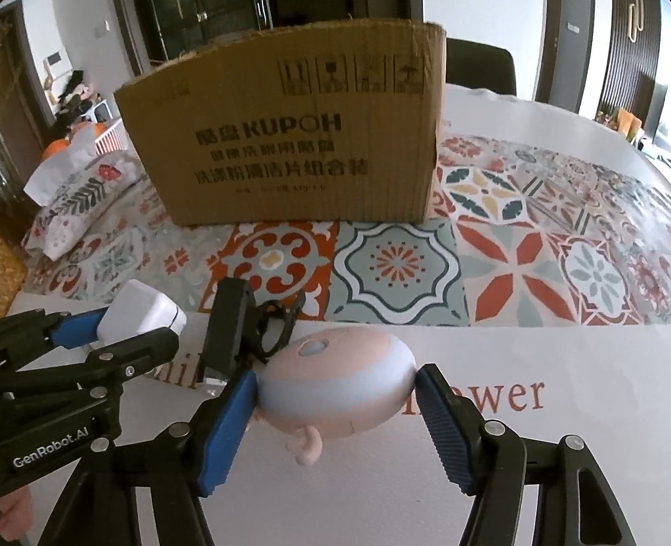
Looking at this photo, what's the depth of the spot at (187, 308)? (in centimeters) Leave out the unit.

19.6

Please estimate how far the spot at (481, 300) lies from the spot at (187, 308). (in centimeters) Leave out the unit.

20.5

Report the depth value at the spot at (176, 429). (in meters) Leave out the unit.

0.068

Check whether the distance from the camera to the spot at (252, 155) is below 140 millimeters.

No.

